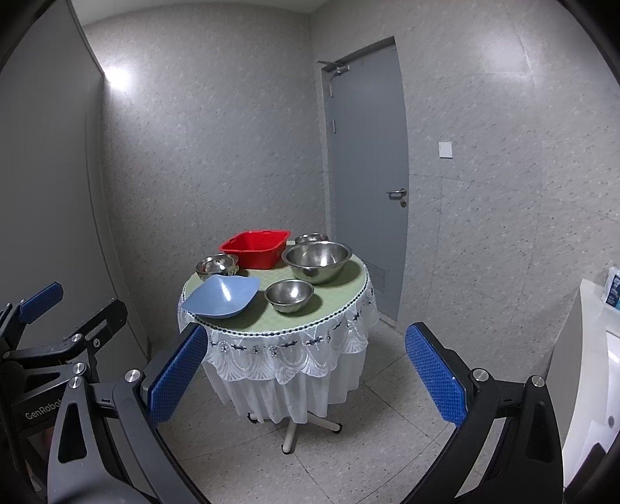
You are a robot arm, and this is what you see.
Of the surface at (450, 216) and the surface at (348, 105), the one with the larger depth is the surface at (348, 105).
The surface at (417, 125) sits 1081 millimetres from the camera.
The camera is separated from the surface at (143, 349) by 1433 millimetres.
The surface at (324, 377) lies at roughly 505 millimetres from the camera.
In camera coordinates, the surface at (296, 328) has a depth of 465 millimetres.
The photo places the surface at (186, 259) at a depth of 1643 millimetres.
